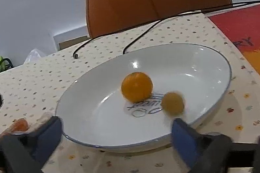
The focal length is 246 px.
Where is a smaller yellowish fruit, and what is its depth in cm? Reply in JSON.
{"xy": [173, 102], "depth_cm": 25.2}
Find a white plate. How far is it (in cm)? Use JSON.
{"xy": [207, 62], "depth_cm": 29.2}
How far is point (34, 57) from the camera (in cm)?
179.1
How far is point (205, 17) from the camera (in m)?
0.526
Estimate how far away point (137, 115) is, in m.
0.285
